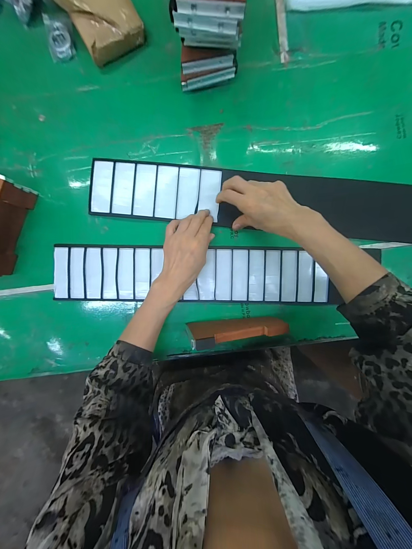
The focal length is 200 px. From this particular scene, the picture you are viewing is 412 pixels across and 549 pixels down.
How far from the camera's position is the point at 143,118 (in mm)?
352

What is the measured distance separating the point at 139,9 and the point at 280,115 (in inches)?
12.01

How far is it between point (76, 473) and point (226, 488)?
0.141 m

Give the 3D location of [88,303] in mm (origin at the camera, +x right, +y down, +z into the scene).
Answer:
(-207, 51, 356)

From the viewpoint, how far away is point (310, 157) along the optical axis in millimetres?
348

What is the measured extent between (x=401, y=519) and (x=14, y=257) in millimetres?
554

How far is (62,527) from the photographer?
0.159 metres

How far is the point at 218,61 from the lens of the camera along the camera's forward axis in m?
0.308

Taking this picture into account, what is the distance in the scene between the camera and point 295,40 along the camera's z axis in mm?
344

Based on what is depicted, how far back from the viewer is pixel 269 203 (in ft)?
0.912

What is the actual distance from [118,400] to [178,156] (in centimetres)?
37.8

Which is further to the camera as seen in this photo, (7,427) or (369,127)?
(7,427)

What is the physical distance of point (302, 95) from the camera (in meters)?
0.344

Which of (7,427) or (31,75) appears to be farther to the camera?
(7,427)

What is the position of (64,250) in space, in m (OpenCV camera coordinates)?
(-0.246, -0.041, 0.351)

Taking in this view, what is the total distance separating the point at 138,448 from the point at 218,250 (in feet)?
0.945

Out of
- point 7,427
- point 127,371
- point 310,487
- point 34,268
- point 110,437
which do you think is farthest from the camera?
point 7,427

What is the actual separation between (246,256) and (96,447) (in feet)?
1.031

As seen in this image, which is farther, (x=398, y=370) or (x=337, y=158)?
(x=337, y=158)

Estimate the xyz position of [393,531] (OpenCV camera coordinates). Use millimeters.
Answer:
(125, 171, 134)

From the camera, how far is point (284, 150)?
13.76 inches

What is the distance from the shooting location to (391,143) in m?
0.346

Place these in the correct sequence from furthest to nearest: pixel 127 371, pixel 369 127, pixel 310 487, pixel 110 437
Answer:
1. pixel 369 127
2. pixel 127 371
3. pixel 110 437
4. pixel 310 487
